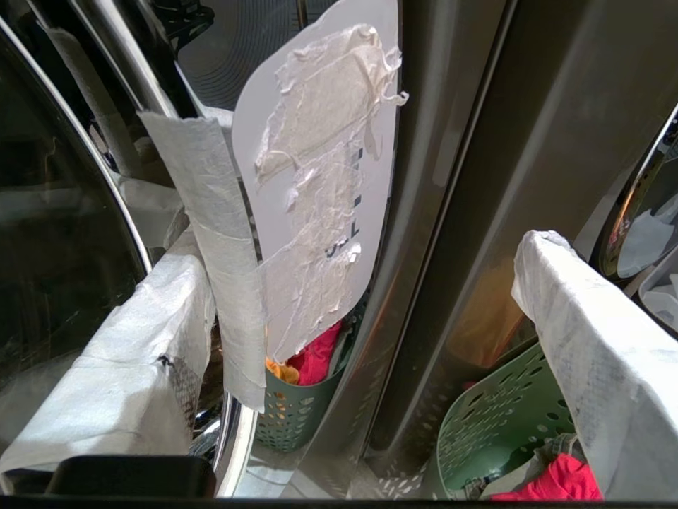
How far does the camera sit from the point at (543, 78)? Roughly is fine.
about 20 centimetres
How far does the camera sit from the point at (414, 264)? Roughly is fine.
about 28 centimetres
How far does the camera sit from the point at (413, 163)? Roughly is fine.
about 22 centimetres
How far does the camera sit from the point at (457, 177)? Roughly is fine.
about 24 centimetres
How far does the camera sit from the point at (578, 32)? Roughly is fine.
about 19 centimetres
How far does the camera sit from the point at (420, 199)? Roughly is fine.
about 24 centimetres
